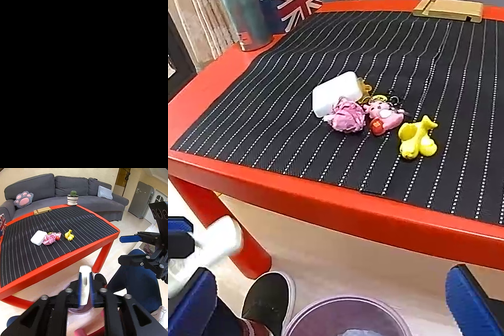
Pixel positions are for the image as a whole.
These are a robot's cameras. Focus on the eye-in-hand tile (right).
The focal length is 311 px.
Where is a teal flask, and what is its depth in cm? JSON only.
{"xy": [241, 10], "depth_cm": 47.8}
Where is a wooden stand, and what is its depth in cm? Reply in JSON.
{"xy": [448, 9], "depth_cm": 46.0}
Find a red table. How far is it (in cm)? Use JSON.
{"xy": [429, 218], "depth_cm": 23.3}
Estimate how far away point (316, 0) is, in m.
0.610
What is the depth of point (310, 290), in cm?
71.7
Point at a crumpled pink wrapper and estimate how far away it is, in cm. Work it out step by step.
Position in the image: (348, 116)
Endpoints: (336, 131), (360, 105)
Apparent size = √((360 - 336)² + (131 - 105)²) = 35 px
Physical size ≈ 3.6 cm
Depth = focal length · physical size / apparent size = 311 · 3.6 / 35 = 32.0 cm
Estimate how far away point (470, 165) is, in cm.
25.6
